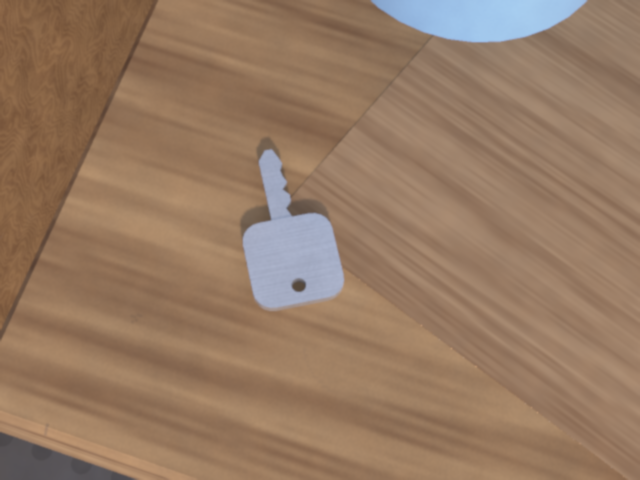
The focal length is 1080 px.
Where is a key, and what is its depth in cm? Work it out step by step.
Pixel: (290, 249)
Endpoints: (244, 236), (326, 219)
Size in pixels = √((326 − 244)² + (236 − 219)²) = 84 px
Real size ≈ 2.3 cm
Distance from the camera = focal length × real size / size in pixels = 1080 × 2.3 / 84 = 29.6 cm
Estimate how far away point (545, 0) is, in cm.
30.9
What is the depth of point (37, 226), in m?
0.91
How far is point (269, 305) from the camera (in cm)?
28.9
